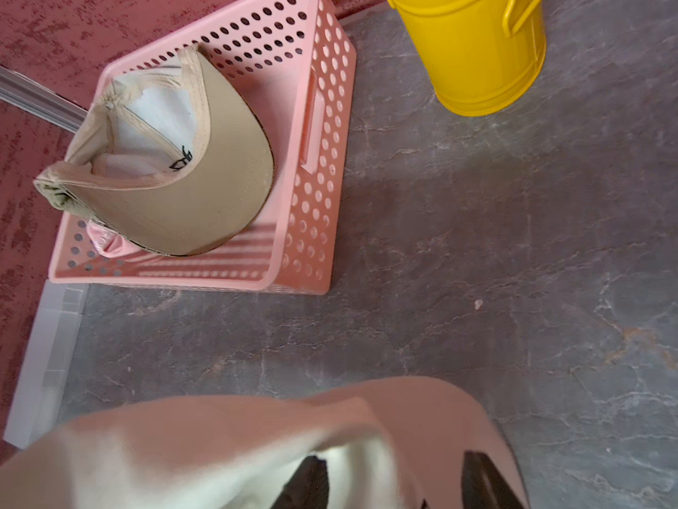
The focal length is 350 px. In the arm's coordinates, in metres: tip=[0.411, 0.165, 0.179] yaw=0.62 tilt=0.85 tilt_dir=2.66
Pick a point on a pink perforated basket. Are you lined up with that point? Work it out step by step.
Pink perforated basket: at (329, 132)
Where the gripper would land if it went straight down: (503, 418)
Gap right in the image ≈ -0.124 m
Gap up in the image ≈ 0.219 m
Image right, in the arm's axes = (cos(yaw), sin(yaw)) = (cos(0.62), sin(0.62)) = (0.814, 0.581)
Image up, in the arm's axes = (-sin(yaw), cos(yaw)) = (-0.581, 0.814)
Move = gap right · image right + gap up · image up = -0.124 · (0.814, 0.581) + 0.219 · (-0.581, 0.814) = (-0.228, 0.106) m
Target = tip + move = (0.411, 0.165) + (-0.228, 0.106) = (0.183, 0.271) m
Distance to move = √((-0.228)² + 0.106²) = 0.251 m
Lined up (within 0.02 m)? 0.251 ≥ 0.02, so no
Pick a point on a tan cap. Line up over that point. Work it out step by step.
Tan cap: at (199, 186)
Where the gripper would land if it went straight down: (503, 418)
Gap right in the image ≈ -0.282 m
Gap up in the image ≈ 0.204 m
Image right, in the arm's axes = (cos(yaw), sin(yaw)) = (cos(0.62), sin(0.62)) = (0.814, 0.581)
Image up, in the arm's axes = (-sin(yaw), cos(yaw)) = (-0.581, 0.814)
Move = gap right · image right + gap up · image up = -0.282 · (0.814, 0.581) + 0.204 · (-0.581, 0.814) = (-0.348, 0.002) m
Target = tip + move = (0.411, 0.165) + (-0.348, 0.002) = (0.063, 0.167) m
Distance to move = √((-0.348)² + 0.002²) = 0.348 m
Lined up before the move (within 0.02 m)? 0.348 ≥ 0.02, so no
